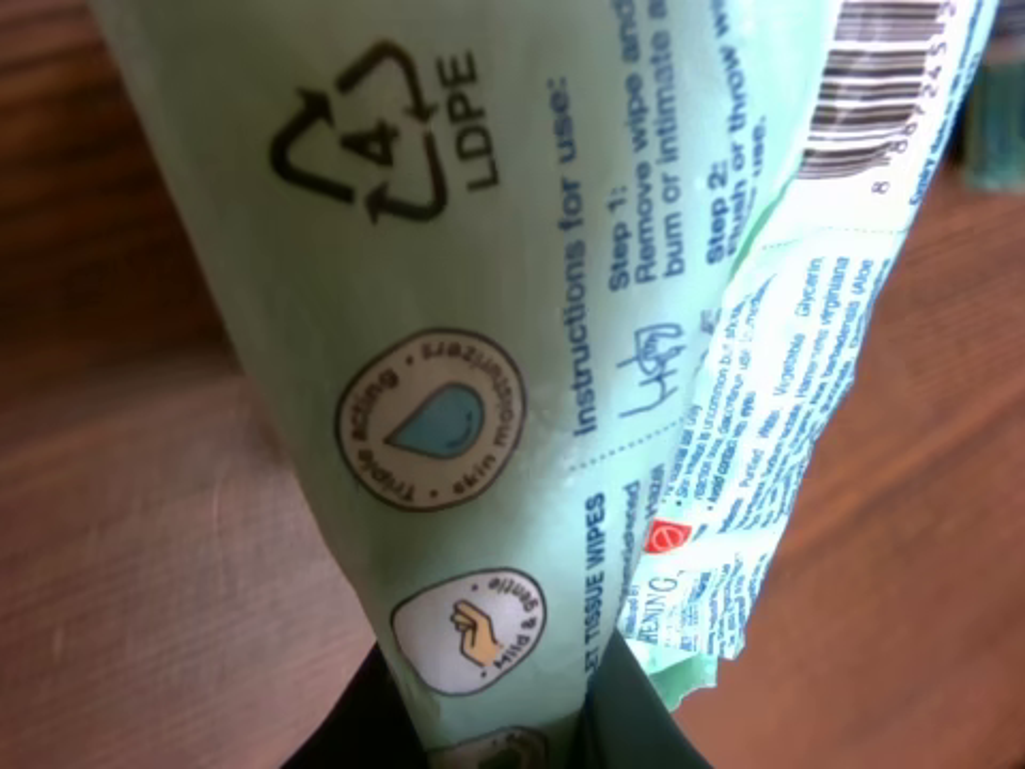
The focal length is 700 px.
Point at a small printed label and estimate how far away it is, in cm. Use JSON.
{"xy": [468, 622], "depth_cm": 6.1}
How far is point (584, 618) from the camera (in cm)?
6.6
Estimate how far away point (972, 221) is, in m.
0.169
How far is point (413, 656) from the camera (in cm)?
6.2
